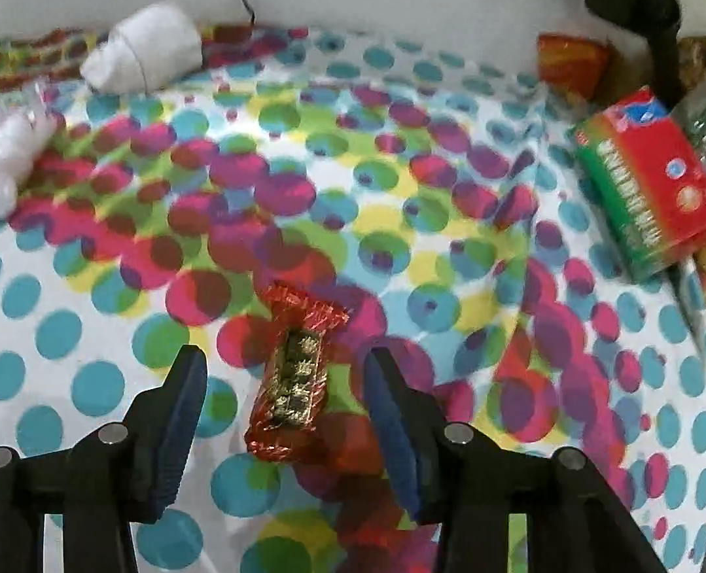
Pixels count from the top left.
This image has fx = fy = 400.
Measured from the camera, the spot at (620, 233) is 19 centimetres away.
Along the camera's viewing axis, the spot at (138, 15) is 18 centimetres out.
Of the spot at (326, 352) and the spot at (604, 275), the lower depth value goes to the spot at (326, 352).
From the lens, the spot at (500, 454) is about 8 centimetres away.
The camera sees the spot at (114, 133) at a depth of 20 centimetres.
